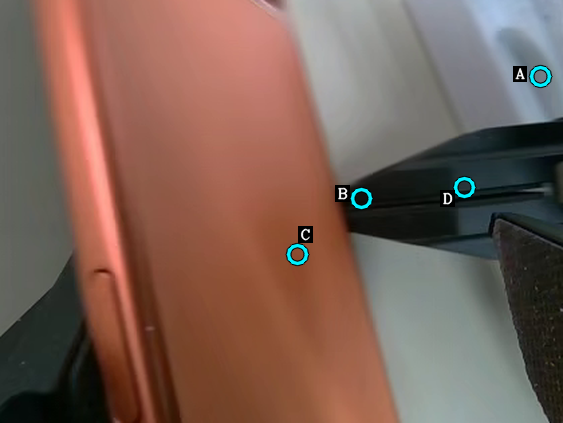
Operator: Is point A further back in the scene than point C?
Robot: yes
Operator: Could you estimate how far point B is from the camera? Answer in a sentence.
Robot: In camera coordinates, point B has a depth of 129 mm.
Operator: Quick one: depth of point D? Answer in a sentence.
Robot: The camera depth at point D is 123 mm.
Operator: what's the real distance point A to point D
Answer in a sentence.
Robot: The Euclidean distance from point A to point D measures 133 mm.
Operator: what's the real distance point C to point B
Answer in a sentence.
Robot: Point B lies at a distance from point C of about 32 mm.
